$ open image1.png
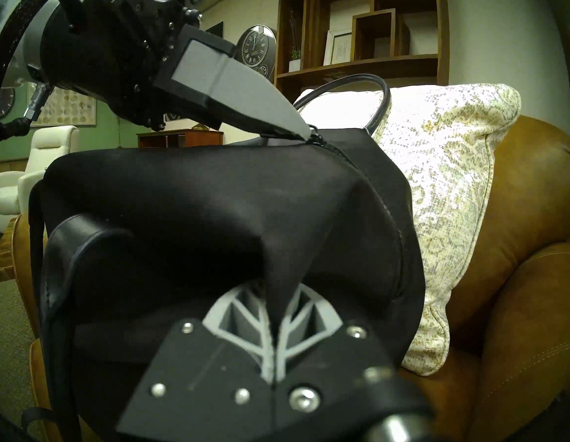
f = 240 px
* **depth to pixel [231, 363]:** 2.5 in.
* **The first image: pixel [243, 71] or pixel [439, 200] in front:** Pixel [243, 71].
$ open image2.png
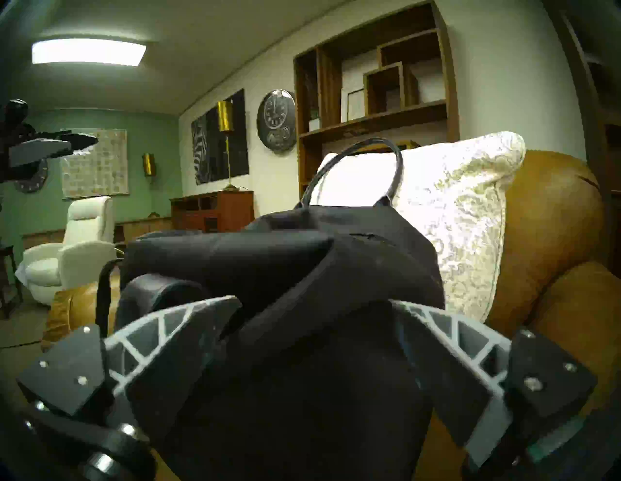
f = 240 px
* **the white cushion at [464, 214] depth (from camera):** 11.8 in.
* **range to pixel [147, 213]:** 145.2 in.
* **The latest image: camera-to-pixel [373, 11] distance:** 59.5 in.
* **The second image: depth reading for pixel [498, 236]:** 12.2 in.
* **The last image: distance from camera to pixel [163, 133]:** 146.9 in.
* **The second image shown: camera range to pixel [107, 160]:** 125.0 in.
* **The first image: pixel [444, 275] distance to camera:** 10.8 in.
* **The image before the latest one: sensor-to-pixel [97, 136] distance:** 126.8 in.
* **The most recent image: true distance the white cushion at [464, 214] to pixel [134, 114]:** 185.3 in.
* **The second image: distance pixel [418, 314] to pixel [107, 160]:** 179.2 in.
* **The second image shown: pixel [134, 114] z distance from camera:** 132.2 in.
